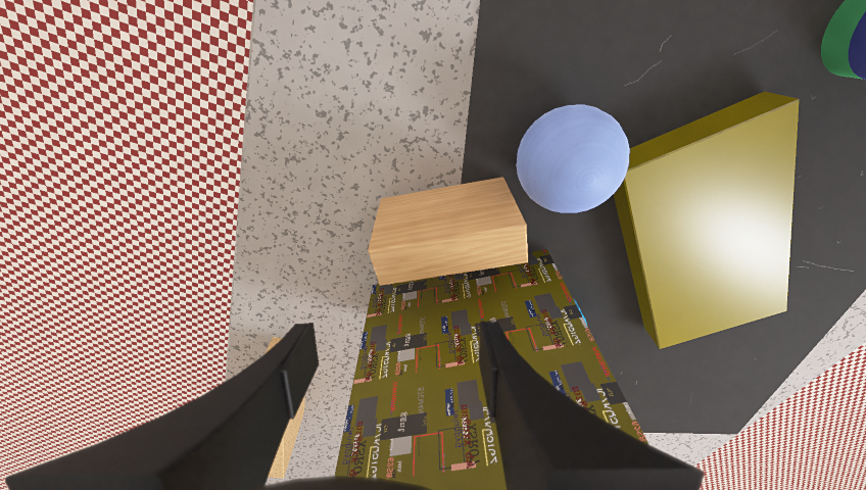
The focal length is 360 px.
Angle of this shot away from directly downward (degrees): 32 deg
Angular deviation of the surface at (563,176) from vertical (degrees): 66 deg
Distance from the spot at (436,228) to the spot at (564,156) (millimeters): 71 mm
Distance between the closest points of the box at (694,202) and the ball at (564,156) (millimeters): 6 mm
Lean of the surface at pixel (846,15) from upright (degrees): 0 deg
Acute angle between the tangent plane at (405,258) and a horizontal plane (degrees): 0 deg
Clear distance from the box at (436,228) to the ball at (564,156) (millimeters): 7 mm
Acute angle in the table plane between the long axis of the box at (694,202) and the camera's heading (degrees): 24 deg
